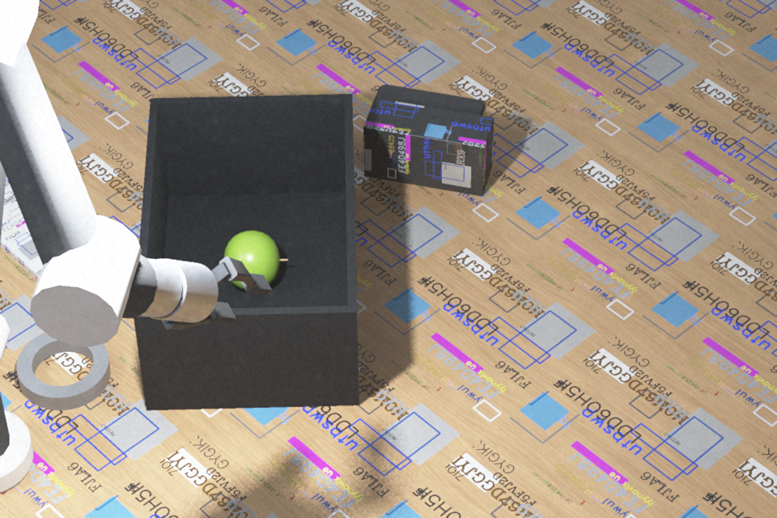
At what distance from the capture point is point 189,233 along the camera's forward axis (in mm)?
2783

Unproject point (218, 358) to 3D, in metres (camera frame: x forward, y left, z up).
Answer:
(2.511, 0.203, -0.118)

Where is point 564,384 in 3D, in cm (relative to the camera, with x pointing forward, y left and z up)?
(260.3, -21.7, -15.5)

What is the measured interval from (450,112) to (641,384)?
46.8 centimetres

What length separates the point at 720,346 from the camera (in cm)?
264.5

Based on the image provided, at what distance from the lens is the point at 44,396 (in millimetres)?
2564

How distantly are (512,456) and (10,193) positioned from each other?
2.588ft

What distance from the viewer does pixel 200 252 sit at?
2759 millimetres

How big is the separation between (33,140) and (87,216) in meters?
0.087

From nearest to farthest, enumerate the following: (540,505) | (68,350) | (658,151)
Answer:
(540,505), (68,350), (658,151)

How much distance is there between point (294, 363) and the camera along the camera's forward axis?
252.1 cm

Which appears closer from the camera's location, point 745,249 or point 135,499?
point 135,499

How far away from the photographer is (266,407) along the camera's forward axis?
258.0 centimetres

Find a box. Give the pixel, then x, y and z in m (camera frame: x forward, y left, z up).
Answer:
[428,146], at (2.789, -0.053, 0.148)

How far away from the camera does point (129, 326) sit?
267.4 cm

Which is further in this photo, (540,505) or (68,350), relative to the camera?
(68,350)

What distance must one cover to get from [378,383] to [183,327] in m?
0.464

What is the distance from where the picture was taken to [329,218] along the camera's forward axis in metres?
2.800
